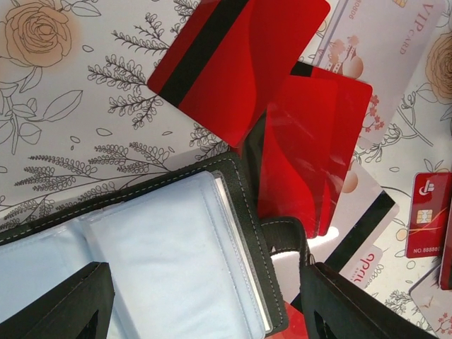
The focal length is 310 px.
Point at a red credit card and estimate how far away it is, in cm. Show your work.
Position in the image: (433, 183)
Endpoints: (423, 257), (435, 173)
Apparent size = √((435 - 423)² + (257 - 173)²) = 85 px
Real size ≈ 5.4 cm
Depth = focal length × real size / apparent size = 310 × 5.4 / 85 = 19.7 cm
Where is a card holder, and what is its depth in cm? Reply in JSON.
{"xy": [8, 267], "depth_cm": 13.0}
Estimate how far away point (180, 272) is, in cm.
14.5
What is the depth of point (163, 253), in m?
0.14
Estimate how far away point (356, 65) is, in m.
0.16
